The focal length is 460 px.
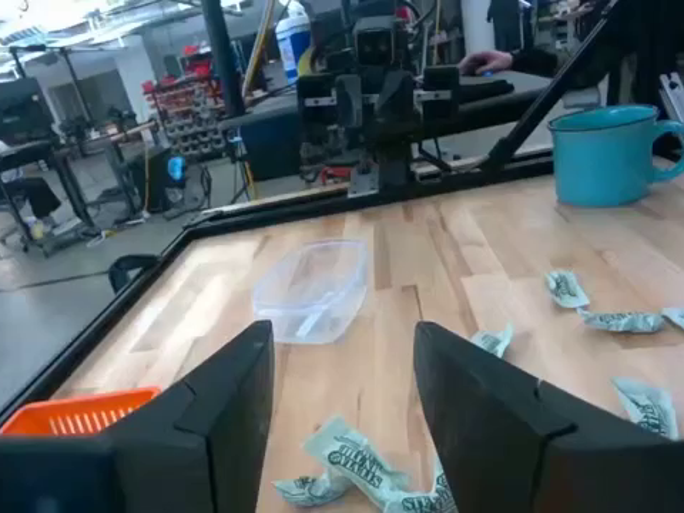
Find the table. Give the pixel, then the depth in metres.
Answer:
(341, 385), 0.297 metres

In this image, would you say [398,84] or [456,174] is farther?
[456,174]

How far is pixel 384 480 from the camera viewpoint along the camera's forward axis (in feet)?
0.76

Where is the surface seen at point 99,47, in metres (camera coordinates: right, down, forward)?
(-1.844, -1.586, 3.347)

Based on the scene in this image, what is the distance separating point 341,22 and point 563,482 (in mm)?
528

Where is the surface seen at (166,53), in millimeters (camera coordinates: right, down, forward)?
(-1355, -1562, 3441)

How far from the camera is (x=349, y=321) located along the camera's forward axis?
0.35m

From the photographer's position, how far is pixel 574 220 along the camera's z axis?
0.41 metres

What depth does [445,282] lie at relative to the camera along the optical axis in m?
0.37

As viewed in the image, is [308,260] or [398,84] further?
[398,84]

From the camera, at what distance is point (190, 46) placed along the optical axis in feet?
11.20

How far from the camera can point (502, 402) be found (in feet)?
0.23

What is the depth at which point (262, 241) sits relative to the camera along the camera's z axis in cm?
51.1

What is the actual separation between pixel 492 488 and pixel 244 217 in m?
0.54

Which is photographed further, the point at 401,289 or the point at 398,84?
the point at 398,84

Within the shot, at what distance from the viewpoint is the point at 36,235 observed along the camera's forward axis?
3187mm

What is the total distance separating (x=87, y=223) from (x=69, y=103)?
40.04 inches

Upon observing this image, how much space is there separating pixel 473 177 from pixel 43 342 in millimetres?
2137
